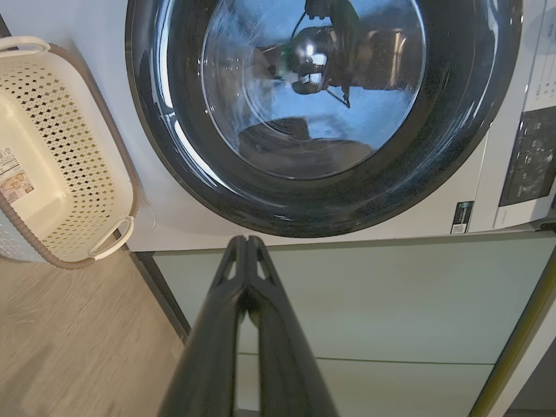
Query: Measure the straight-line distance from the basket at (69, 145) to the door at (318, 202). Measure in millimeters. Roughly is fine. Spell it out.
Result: Four hundred forty-nine millimetres.
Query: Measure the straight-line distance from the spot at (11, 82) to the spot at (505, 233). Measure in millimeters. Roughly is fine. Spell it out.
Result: Eight hundred twenty-two millimetres.
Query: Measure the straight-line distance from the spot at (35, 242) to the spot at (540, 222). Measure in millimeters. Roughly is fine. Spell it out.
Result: Seven hundred forty-four millimetres.
